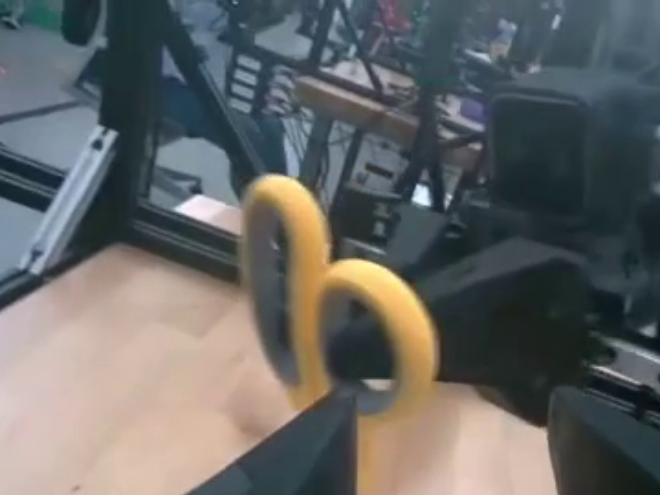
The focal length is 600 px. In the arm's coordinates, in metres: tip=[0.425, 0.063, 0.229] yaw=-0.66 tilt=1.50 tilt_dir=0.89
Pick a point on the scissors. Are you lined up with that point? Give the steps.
Scissors: at (338, 330)
Where the gripper would land if lowered vertically: below the picture
Error right in the picture: about -0.023 m
Error up in the picture: about 0.059 m
Picture right, in the arm's axes = (cos(yaw), sin(yaw)) = (cos(-0.66), sin(-0.66)) = (0.790, -0.613)
Picture up, in the arm's axes = (-sin(yaw), cos(yaw)) = (0.613, 0.790)
Move = error right * picture right + error up * picture up = -0.023 * (0.790, -0.613) + 0.059 * (0.613, 0.790) = (0.018, 0.061) m
Target = tip + move = (0.425, 0.063) + (0.018, 0.061) = (0.443, 0.124) m
Distance to move = sqrt(0.018^2 + 0.061^2) = 0.064 m
Lined up (within 0.02 m)? 0.064 >= 0.02, so no
